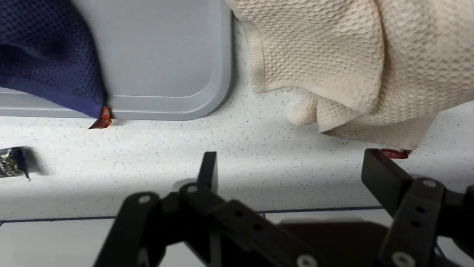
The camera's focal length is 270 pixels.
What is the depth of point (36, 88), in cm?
27.7
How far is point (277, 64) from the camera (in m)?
0.262
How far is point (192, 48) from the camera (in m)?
0.258
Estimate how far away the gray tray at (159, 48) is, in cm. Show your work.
Real size ≈ 13.1 cm
Opposite edges: (100, 60), (231, 60)
Size in the image = 231 − 100 = 131 px
Depth = focal length × real size / size in the image = 270 × 13.1 / 131 = 27.0 cm
